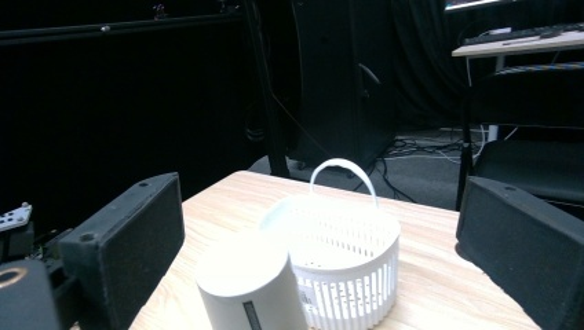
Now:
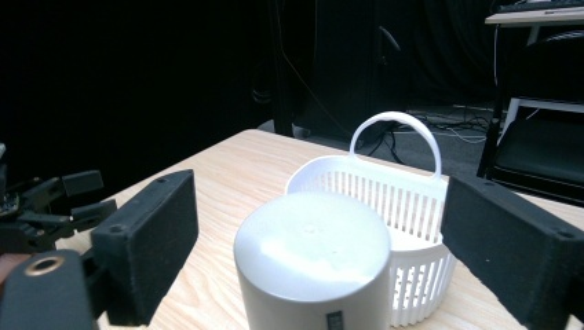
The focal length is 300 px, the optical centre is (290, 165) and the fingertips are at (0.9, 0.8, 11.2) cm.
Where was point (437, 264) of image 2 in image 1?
[377, 274]
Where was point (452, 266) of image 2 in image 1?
[392, 275]
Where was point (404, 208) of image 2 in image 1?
[351, 232]
